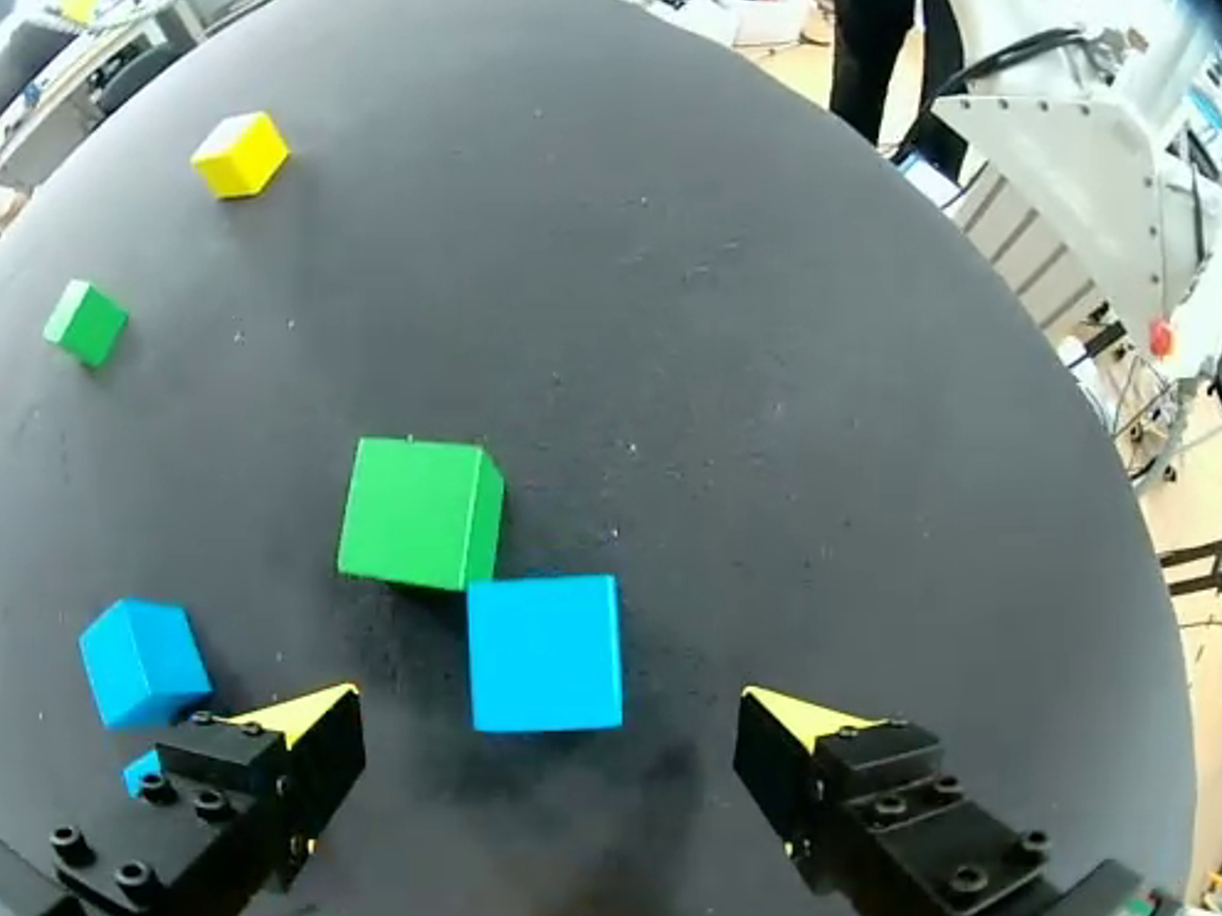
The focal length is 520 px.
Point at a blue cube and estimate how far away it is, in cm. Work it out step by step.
Pixel: (541, 635)
Endpoints: (541, 579), (547, 730)
Apparent span = √((547 − 541)² + (730 − 579)²) = 151 px
True span ≈ 3.0 cm
Distance = focal length × true span ÷ apparent span = 520 × 3.0 ÷ 151 = 10.3 cm
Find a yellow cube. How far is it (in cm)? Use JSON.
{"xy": [240, 154], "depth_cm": 15.9}
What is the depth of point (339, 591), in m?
0.137
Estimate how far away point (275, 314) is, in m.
0.163
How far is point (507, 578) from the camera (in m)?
0.133
